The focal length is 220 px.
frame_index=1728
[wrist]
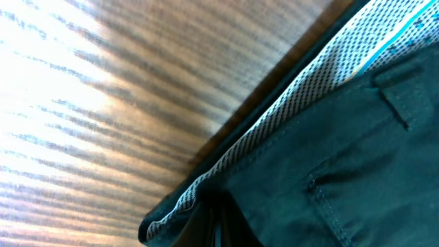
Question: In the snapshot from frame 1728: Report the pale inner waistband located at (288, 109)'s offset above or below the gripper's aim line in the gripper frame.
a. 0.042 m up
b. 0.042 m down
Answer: a. 0.042 m up

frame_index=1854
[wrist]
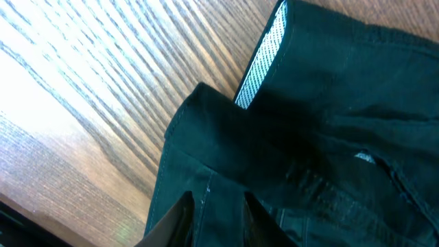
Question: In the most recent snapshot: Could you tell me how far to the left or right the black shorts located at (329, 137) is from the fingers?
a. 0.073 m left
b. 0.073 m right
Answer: b. 0.073 m right

